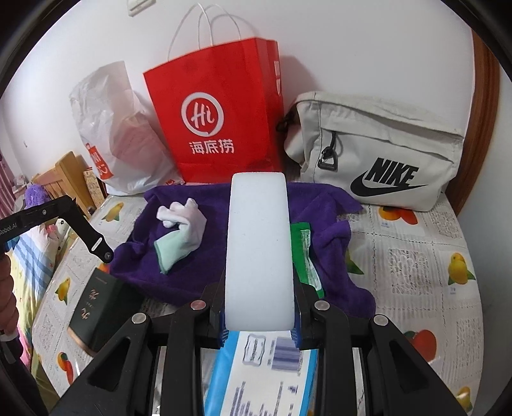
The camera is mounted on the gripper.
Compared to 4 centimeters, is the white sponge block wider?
No.
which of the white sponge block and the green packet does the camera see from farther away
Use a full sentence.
Seen from the camera, of the white sponge block and the green packet the further one is the green packet.
